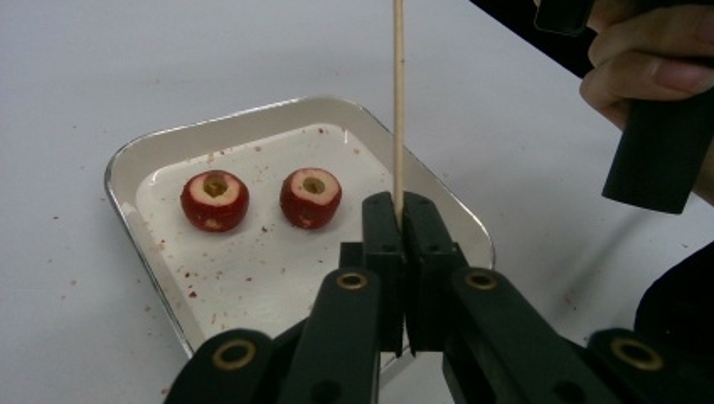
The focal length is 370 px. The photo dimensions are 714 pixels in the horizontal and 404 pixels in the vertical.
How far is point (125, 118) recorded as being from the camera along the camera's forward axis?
0.204 m

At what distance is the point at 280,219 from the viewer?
18.5 cm

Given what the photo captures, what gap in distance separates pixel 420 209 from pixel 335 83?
0.720 ft

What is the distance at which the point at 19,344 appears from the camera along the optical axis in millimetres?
127

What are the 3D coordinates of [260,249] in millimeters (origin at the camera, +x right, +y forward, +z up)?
(-46, 171, -22)

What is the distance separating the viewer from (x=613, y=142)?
1.116 feet

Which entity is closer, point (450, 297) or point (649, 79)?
point (450, 297)

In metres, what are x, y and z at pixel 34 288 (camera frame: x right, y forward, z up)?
(-0.124, 0.139, -0.033)

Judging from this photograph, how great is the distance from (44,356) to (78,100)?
144 mm

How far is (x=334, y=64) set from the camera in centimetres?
29.9

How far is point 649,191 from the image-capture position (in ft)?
0.395

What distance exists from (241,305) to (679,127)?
0.169 m

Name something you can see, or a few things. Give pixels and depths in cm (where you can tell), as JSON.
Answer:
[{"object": "thin wooden skewer", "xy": [398, 101]}, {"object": "small metal tray", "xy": [135, 159], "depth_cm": 17.3}]

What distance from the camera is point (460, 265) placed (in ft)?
0.235

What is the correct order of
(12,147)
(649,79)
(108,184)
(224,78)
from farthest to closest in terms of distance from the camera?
(224,78) > (12,147) > (108,184) > (649,79)

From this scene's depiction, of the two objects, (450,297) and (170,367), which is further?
(170,367)

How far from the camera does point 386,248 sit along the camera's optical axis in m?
0.076

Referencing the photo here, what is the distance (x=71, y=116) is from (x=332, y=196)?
150mm
